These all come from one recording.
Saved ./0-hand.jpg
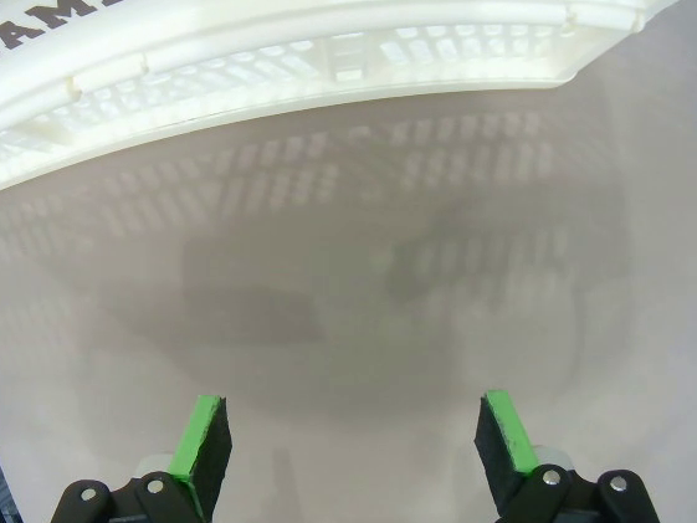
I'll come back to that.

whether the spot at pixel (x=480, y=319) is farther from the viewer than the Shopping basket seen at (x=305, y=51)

Yes.

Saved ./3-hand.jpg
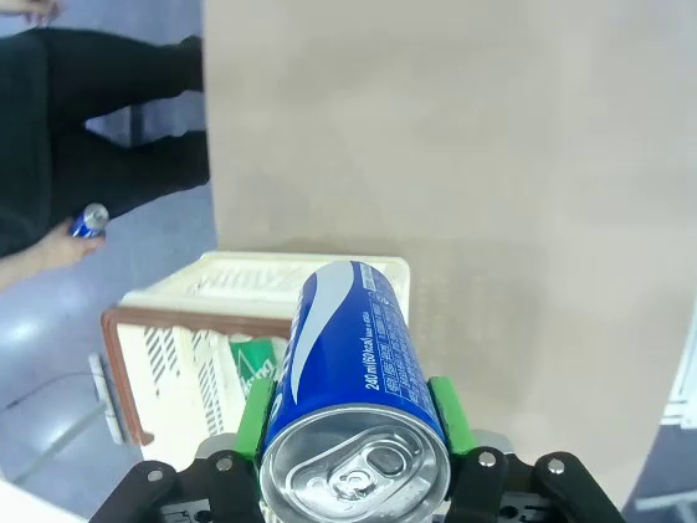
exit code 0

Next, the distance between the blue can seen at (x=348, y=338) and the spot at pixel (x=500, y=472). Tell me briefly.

About 6.0 centimeters.

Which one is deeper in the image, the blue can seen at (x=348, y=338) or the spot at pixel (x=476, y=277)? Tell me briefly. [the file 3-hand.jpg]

Farther: the spot at pixel (x=476, y=277)

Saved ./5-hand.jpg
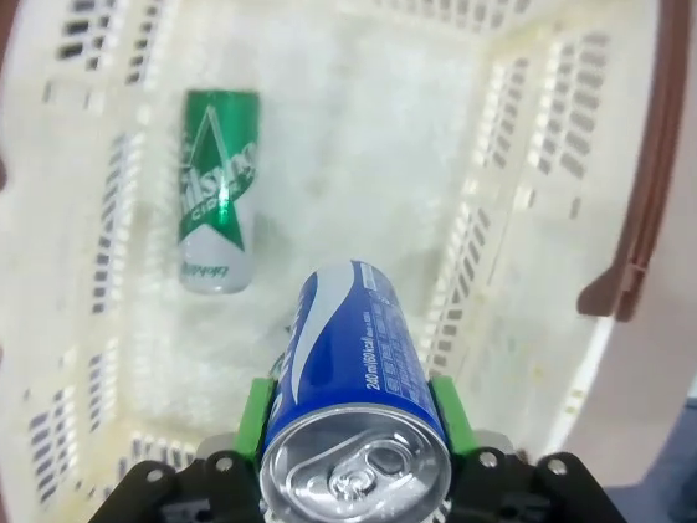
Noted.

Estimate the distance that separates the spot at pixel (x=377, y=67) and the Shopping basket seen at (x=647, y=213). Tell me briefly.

Somewhere around 22.7 centimeters.

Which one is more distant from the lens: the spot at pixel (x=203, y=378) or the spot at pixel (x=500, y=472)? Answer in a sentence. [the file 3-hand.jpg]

The spot at pixel (x=203, y=378) sits farther back.

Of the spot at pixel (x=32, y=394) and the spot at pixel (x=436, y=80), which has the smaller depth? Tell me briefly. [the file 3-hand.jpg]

The spot at pixel (x=436, y=80), it seems.

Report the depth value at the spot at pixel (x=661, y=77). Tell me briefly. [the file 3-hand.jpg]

Approximately 37.6 centimeters.

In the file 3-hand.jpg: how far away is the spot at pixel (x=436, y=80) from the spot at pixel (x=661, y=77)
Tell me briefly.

Just about 25.6 centimeters.

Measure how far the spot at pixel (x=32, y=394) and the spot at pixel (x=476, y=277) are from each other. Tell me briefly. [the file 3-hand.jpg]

roughly 249.5 centimeters

